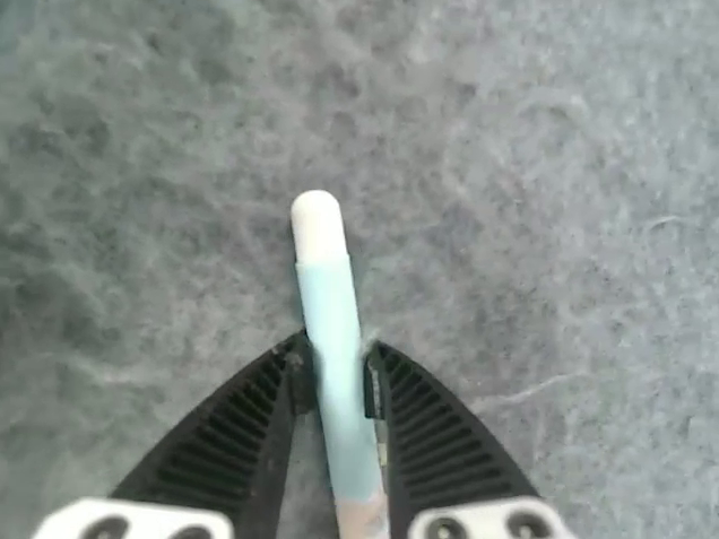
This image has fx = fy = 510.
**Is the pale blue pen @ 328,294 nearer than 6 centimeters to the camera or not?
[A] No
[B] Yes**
A

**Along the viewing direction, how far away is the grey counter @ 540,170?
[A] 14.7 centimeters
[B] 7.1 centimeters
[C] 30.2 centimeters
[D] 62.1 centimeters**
A

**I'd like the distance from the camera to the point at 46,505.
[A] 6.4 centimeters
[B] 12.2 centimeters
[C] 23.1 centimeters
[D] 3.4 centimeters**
B

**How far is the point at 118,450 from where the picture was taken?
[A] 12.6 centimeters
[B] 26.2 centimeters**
A

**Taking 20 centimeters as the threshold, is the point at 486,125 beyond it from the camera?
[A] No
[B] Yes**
A

